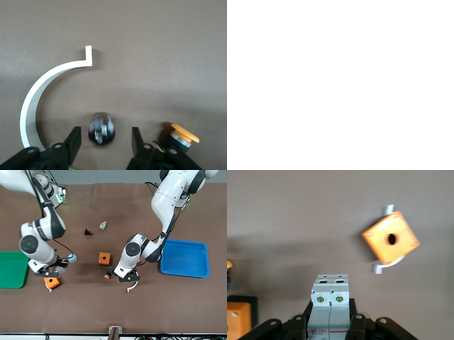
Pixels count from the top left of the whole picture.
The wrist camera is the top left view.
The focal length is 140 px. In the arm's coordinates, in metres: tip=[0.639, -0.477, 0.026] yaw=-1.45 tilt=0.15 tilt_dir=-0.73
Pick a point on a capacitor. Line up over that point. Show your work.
Capacitor: at (102, 128)
Going straight down, the gripper lands at: (106, 138)
Gap right in the image ≈ -0.005 m
Gap up in the image ≈ 0.017 m
Image right, in the arm's axes = (cos(yaw), sin(yaw)) = (cos(-1.45), sin(-1.45)) = (0.121, -0.993)
Image up, in the arm's axes = (-sin(yaw), cos(yaw)) = (0.993, 0.121)
Move = gap right × image right + gap up × image up = -0.005 × (0.121, -0.993) + 0.017 × (0.993, 0.121) = (0.016, 0.007) m
New position = tip + move = (0.639, -0.477) + (0.016, 0.007) = (0.655, -0.470) m
Distance to move = √(0.016² + 0.007²) = 0.017 m
Lined up before moving (within 0.02 m)? 0.017 < 0.02, so yes
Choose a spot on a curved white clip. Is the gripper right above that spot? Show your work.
Curved white clip: at (37, 96)
Going straight down, the gripper lands at: (106, 138)
Gap right in the image ≈ -0.083 m
Gap up in the image ≈ 0.051 m
Image right, in the arm's axes = (cos(yaw), sin(yaw)) = (cos(-1.45), sin(-1.45)) = (0.121, -0.993)
Image up, in the arm's axes = (-sin(yaw), cos(yaw)) = (0.993, 0.121)
Move = gap right × image right + gap up × image up = -0.083 × (0.121, -0.993) + 0.051 × (0.993, 0.121) = (0.041, 0.089) m
New position = tip + move = (0.639, -0.477) + (0.041, 0.089) = (0.680, -0.388) m
Distance to move = √(0.041² + 0.089²) = 0.098 m
Lined up (within 0.02 m)? 0.098 ≥ 0.02, so no
